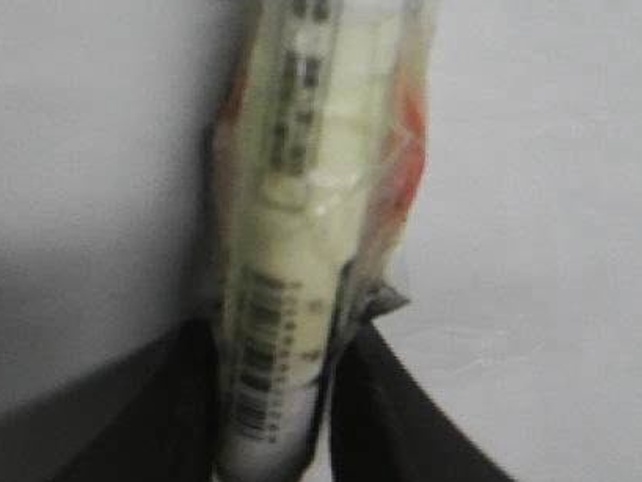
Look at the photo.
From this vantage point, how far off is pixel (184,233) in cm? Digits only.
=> 11.7
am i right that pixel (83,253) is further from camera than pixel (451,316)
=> No
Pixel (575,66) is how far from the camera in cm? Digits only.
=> 11.8
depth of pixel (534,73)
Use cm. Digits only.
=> 11.7
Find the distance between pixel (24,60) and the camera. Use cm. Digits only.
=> 9.8
